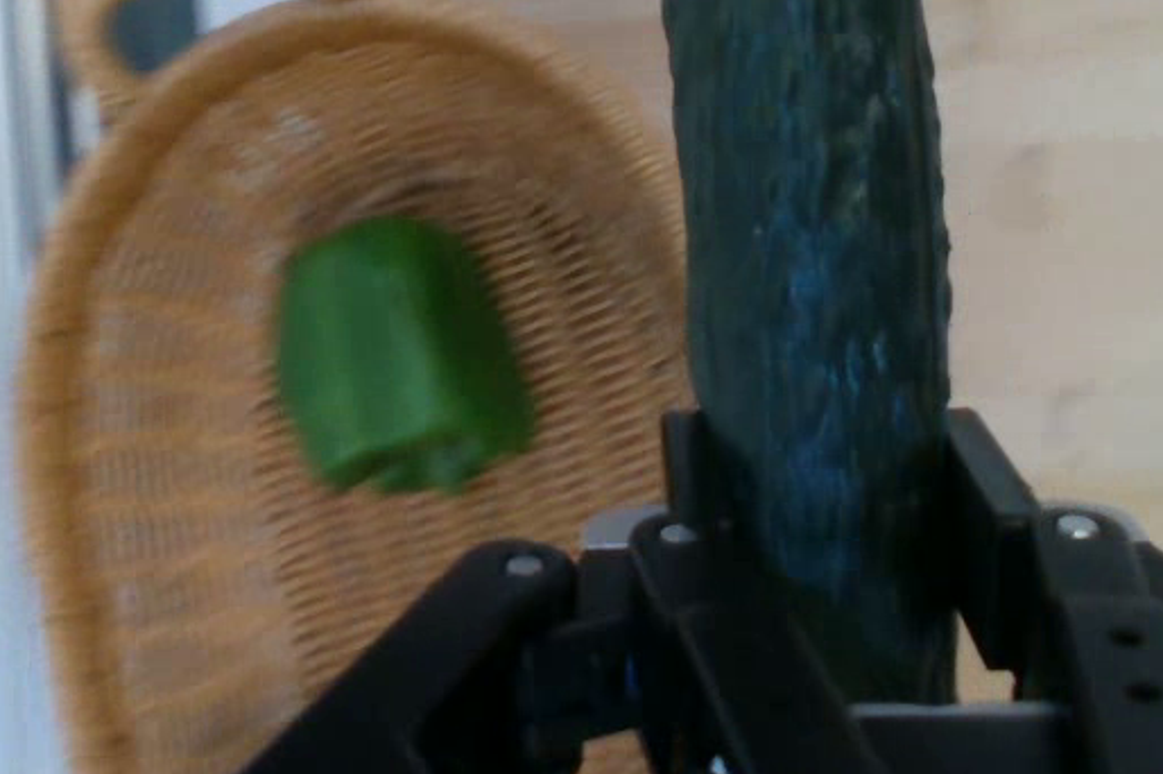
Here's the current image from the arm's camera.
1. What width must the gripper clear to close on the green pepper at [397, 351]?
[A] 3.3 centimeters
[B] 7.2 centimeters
B
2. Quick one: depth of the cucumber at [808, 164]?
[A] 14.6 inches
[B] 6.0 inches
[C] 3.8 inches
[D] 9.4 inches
B
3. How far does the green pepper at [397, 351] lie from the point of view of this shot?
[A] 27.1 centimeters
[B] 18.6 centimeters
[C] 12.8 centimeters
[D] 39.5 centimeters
D
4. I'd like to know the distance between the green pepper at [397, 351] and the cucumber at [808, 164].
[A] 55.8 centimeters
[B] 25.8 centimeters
B
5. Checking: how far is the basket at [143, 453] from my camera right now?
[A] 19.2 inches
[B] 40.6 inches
A
